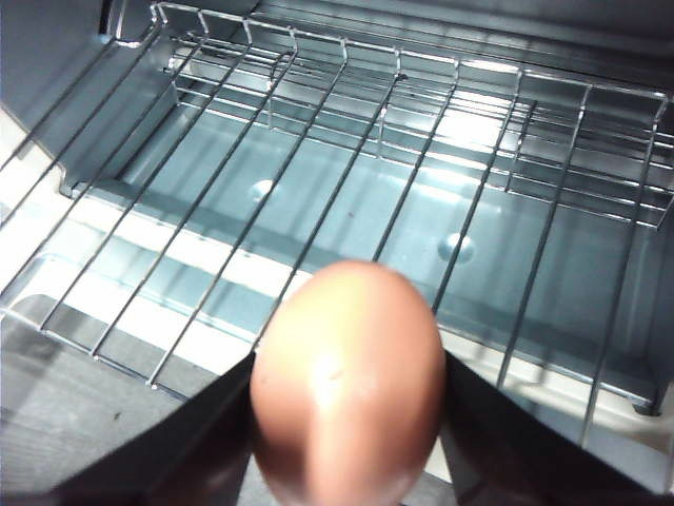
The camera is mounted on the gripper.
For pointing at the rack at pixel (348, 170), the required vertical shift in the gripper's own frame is up.
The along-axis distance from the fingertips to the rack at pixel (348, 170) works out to 12.3 cm.
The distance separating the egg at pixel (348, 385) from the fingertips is 4.0 cm.
